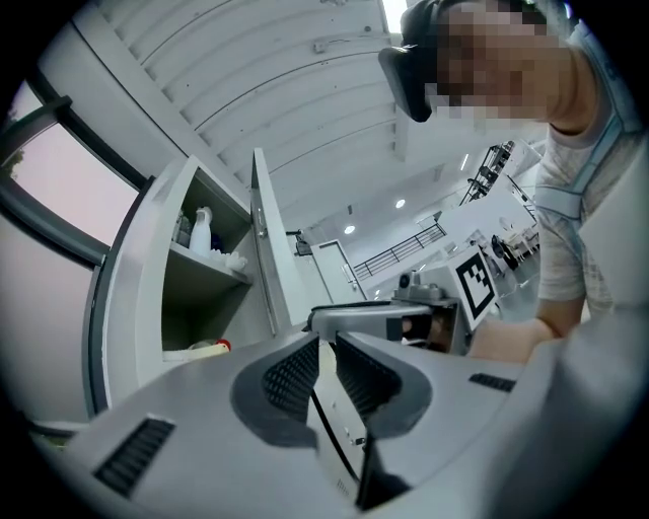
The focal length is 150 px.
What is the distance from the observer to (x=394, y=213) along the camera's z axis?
6.270 meters

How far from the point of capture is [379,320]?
0.385 feet

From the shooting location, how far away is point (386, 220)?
647.9cm

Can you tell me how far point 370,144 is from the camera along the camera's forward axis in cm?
142.4

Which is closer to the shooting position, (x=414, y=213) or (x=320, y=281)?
(x=320, y=281)

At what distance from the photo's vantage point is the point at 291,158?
1.308 metres

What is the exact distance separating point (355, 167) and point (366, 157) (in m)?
0.178

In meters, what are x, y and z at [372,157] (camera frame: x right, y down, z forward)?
(0.554, -1.236, 1.580)

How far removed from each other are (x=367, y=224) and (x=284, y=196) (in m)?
5.295

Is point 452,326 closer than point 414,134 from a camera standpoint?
Yes

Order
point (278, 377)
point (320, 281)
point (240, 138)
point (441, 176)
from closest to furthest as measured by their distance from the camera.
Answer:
1. point (278, 377)
2. point (320, 281)
3. point (240, 138)
4. point (441, 176)

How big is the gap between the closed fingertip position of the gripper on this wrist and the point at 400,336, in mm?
55

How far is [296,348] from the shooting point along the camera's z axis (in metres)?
0.084

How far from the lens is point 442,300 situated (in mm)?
120

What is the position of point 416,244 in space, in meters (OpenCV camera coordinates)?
(4.060, -0.746, 6.308)

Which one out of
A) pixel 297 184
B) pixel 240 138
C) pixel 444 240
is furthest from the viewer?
pixel 444 240

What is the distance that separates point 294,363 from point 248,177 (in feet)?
5.505

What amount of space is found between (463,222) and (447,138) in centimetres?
496.1

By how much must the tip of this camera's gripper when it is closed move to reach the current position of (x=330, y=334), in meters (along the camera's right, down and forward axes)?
(-0.005, 0.008, 0.012)

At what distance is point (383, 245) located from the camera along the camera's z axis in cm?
659.2

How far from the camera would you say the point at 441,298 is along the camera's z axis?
0.127 m

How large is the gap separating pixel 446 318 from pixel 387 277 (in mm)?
6722

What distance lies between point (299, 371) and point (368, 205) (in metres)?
5.903

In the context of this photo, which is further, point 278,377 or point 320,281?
point 320,281

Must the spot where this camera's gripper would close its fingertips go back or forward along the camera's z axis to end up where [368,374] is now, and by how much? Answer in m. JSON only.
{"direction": "back", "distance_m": 0.033}

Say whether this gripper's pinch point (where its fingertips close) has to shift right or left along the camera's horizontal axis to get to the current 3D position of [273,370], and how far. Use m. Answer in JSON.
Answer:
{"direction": "left", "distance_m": 0.033}

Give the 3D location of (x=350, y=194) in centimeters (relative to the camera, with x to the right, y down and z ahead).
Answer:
(30.1, -83.4, 179.4)
